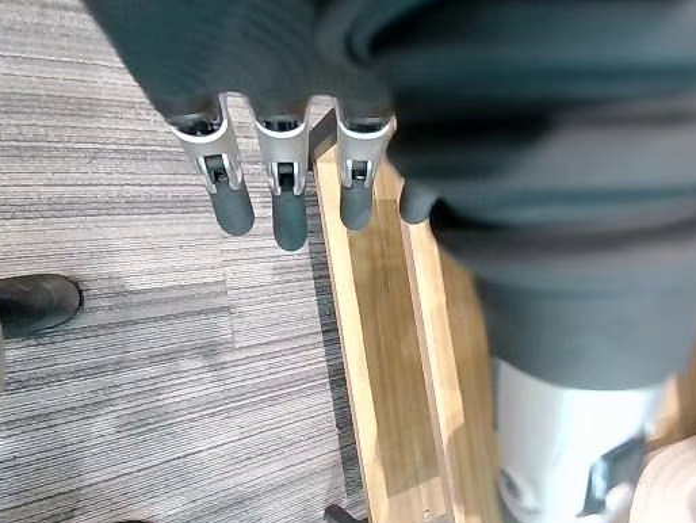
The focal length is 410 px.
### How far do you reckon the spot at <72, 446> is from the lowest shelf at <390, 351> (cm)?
Best guess: 41.2 cm.

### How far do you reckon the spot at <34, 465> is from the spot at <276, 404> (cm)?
Best guess: 29.7 cm.

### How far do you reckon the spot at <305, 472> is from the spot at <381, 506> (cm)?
Best guess: 12.6 cm.

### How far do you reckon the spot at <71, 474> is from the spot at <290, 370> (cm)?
Best guess: 29.9 cm.

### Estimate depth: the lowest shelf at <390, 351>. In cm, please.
Roughly 56.1 cm.

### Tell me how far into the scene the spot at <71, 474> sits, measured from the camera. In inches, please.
About 17.8 in from the camera.

